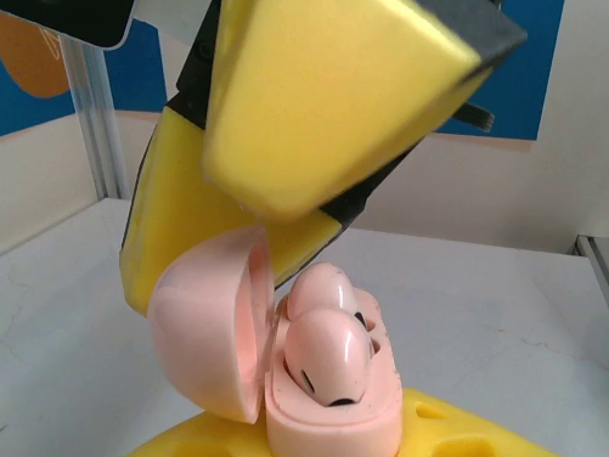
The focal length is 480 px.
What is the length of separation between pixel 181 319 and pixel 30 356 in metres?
0.45

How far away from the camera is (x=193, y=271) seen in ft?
0.23

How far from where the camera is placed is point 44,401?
388mm

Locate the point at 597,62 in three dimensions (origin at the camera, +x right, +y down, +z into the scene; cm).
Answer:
(34.4, -19.5, 54.4)

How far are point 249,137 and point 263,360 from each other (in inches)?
1.44

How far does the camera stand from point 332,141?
6.6 centimetres

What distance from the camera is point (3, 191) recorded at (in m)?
0.65

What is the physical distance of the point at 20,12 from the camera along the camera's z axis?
13.1 cm

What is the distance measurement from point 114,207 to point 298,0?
73.9 cm

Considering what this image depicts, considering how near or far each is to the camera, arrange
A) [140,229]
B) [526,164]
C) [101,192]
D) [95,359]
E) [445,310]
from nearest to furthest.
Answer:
1. [140,229]
2. [95,359]
3. [445,310]
4. [526,164]
5. [101,192]

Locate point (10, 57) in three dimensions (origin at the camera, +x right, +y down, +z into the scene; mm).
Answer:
(-380, -221, 639)

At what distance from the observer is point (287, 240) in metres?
0.12

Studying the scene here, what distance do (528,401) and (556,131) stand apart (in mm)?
368

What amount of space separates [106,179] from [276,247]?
30.11 inches

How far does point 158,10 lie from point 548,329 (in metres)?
0.45

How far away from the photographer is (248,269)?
0.08m

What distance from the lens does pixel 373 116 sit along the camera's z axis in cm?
6.6

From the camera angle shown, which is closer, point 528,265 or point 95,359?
point 95,359

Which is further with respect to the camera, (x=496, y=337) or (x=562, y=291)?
(x=562, y=291)

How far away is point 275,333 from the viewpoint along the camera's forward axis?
0.08 metres

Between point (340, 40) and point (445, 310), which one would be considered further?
point (445, 310)

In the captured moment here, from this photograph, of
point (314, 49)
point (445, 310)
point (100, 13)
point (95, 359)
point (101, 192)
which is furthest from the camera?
point (101, 192)

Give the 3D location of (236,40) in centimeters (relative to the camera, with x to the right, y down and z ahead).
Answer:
(-0.9, -2.6, 6.8)
